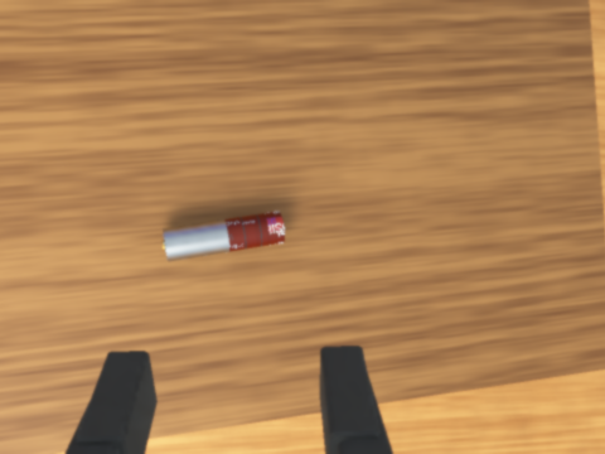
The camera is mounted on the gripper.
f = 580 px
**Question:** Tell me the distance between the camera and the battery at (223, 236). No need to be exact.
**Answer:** 308 millimetres

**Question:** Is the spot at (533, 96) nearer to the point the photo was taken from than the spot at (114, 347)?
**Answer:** no

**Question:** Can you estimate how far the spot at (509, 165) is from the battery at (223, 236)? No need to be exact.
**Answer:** 186 millimetres

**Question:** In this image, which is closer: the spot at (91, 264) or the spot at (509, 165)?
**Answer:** the spot at (91, 264)

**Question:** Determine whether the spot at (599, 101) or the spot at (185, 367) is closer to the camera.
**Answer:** the spot at (185, 367)

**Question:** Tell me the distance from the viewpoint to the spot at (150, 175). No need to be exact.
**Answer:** 316 millimetres

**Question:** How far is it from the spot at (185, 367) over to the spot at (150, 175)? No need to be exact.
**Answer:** 109 millimetres

